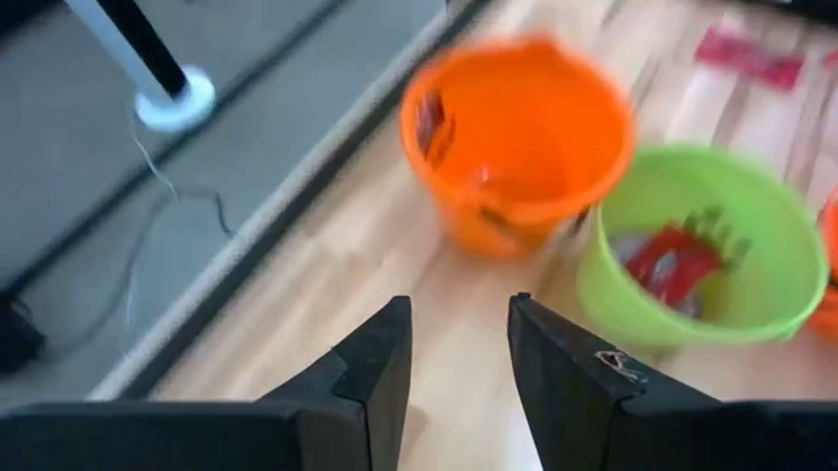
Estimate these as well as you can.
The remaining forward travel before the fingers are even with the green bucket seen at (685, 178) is 24.0 cm.
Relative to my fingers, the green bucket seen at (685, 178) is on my right.
